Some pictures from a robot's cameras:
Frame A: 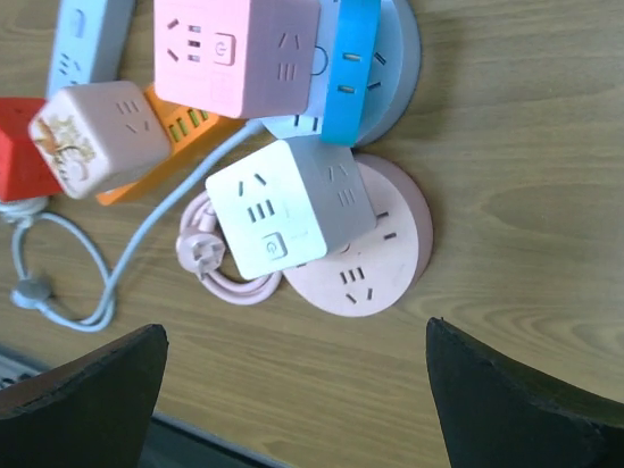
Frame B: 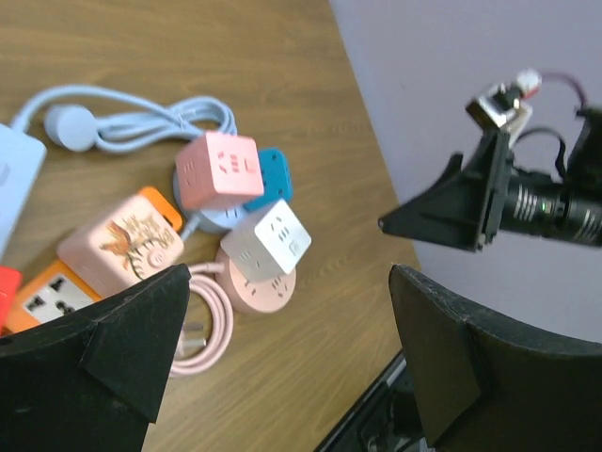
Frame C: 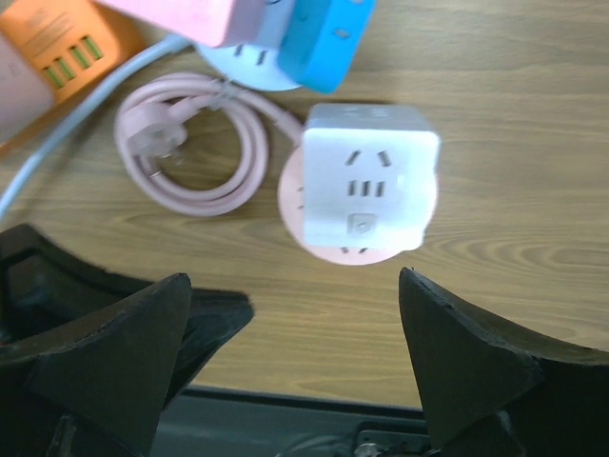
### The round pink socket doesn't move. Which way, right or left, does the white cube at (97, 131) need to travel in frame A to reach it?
right

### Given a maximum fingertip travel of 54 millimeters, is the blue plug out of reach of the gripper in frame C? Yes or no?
yes

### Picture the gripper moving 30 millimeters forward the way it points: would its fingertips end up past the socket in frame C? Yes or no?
no

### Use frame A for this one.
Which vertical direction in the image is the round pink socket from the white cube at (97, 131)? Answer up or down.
down

